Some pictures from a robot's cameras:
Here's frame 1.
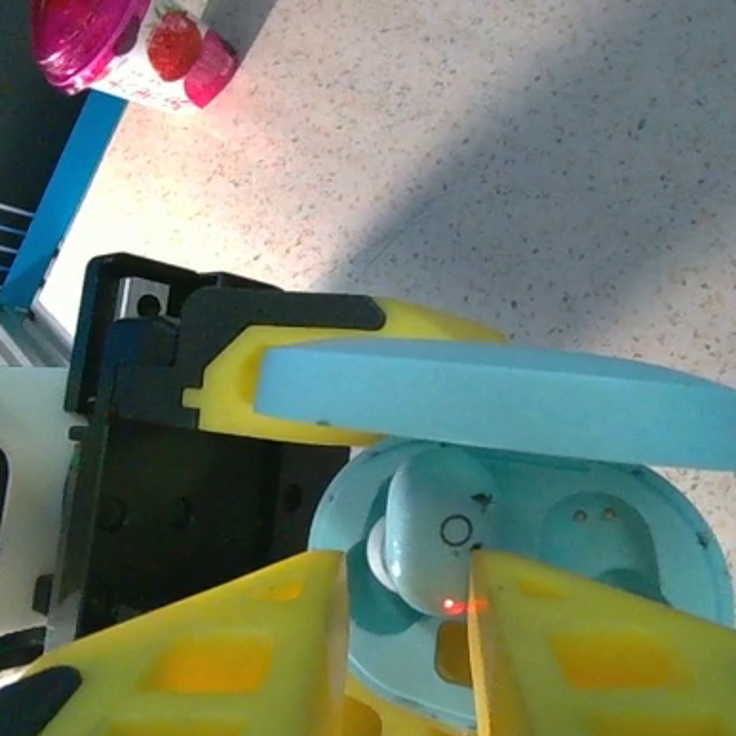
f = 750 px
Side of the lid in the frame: right.
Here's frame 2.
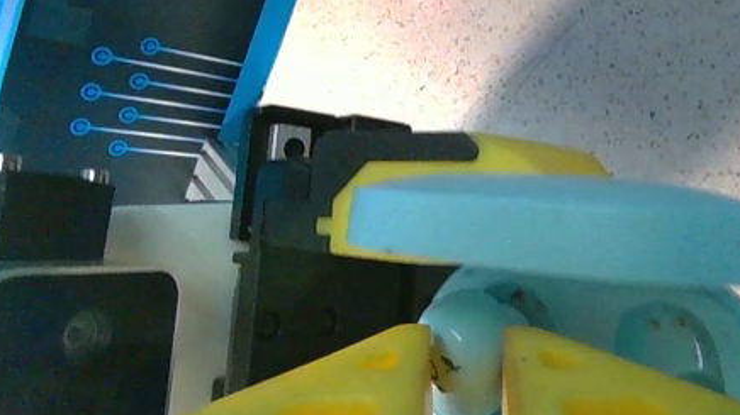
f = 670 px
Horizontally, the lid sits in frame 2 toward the right.
